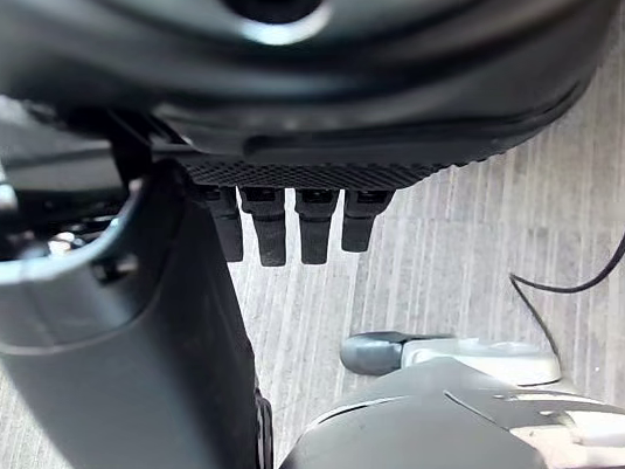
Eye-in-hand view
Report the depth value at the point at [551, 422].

I'd estimate 14.1 centimetres.

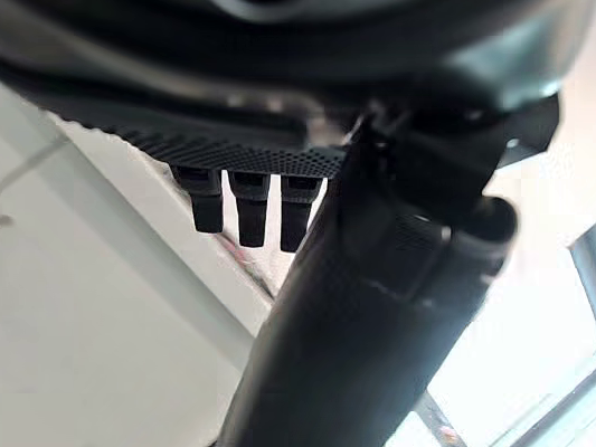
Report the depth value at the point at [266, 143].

I'd estimate 6.2 centimetres.

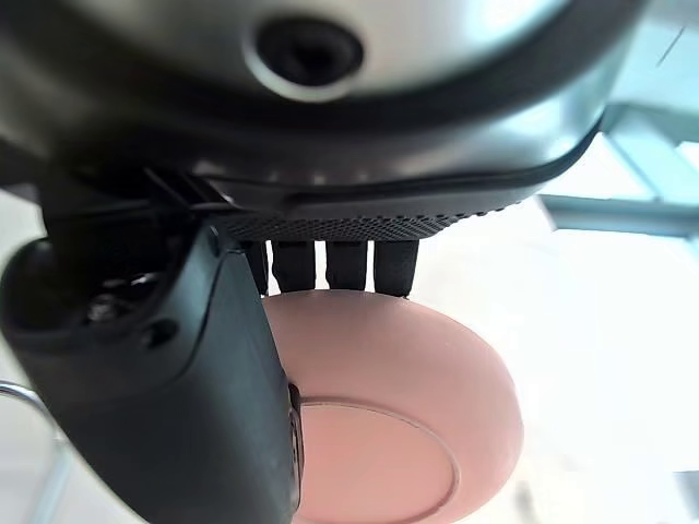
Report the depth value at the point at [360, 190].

I'd estimate 6.4 centimetres.

